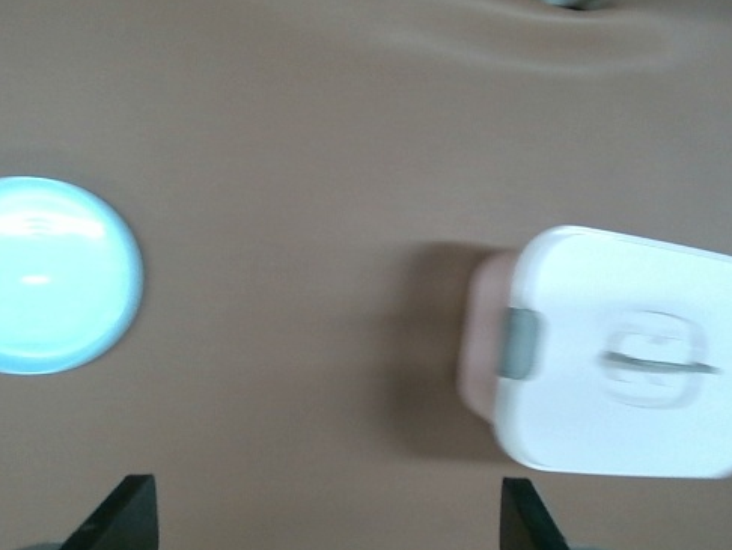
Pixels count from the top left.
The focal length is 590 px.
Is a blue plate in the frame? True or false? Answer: true
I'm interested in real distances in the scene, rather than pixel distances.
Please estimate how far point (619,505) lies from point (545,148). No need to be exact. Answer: around 48 centimeters
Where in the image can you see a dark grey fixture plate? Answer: no dark grey fixture plate in this image
